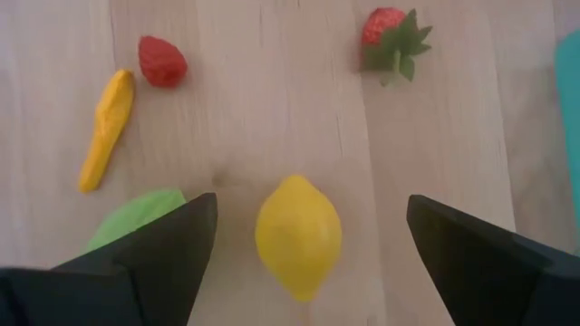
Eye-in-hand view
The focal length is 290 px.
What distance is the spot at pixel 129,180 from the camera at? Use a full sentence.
The range from the camera to the spot at pixel 129,180 is 15.8 centimeters.
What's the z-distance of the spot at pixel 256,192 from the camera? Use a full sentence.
From the lens, the spot at pixel 256,192 is about 16.6 centimeters away.
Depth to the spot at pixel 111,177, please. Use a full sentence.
The estimated depth of the spot at pixel 111,177 from the camera is 15.7 centimeters.
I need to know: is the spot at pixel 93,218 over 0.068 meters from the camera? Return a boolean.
true
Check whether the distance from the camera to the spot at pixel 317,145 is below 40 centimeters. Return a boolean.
true
